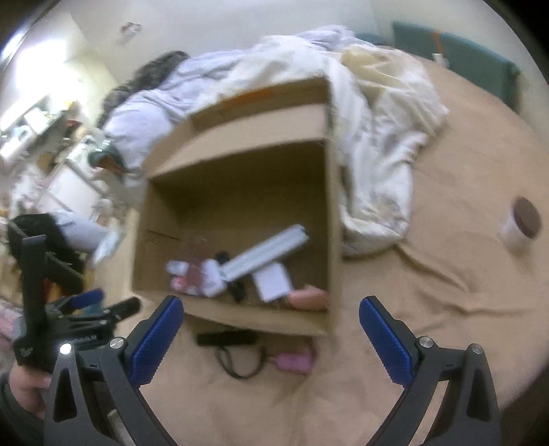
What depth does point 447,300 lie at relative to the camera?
7.46 inches

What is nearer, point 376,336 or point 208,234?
point 376,336

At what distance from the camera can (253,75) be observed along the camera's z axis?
0.336 meters

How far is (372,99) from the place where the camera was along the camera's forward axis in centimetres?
31.8

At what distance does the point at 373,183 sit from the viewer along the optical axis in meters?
0.292

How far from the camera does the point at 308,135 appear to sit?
0.200 metres

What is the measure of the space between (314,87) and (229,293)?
366 mm

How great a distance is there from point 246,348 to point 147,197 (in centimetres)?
27.7

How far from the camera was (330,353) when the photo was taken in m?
0.219

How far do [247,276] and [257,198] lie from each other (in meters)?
0.121

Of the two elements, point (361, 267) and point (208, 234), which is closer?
point (361, 267)

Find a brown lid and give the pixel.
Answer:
(521,223)

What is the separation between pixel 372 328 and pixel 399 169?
28.7 cm

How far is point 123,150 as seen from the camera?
45.9cm

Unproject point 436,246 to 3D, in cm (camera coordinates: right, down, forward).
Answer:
(22.5, 1.1, 22.7)

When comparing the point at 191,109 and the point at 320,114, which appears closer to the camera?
the point at 320,114

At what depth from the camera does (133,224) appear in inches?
56.31

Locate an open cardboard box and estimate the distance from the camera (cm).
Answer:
(240, 317), 22.5 cm

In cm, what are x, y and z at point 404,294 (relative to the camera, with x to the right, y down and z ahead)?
(16.5, 7.1, 22.2)
